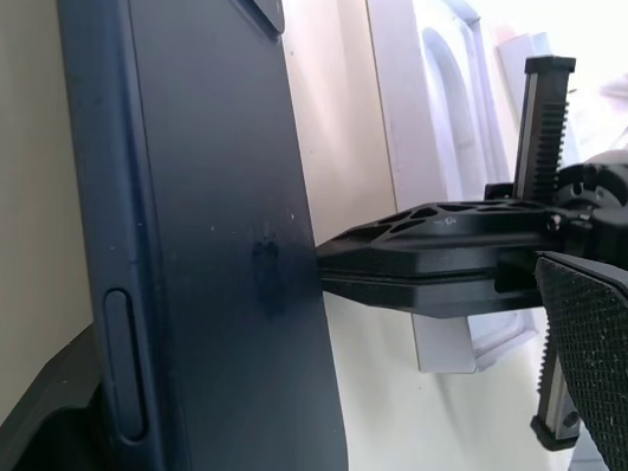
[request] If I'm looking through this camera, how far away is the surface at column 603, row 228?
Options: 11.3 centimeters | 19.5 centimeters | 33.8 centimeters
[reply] 11.3 centimeters
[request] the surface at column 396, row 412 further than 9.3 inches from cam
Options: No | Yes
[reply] No
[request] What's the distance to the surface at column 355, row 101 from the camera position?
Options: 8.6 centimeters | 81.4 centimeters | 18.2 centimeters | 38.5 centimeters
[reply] 18.2 centimeters
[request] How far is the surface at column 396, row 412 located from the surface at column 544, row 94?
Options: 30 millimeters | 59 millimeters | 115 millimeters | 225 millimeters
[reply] 115 millimeters
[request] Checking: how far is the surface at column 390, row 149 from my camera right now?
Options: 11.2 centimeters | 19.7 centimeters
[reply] 19.7 centimeters
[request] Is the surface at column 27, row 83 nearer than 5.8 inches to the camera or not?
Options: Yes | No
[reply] Yes
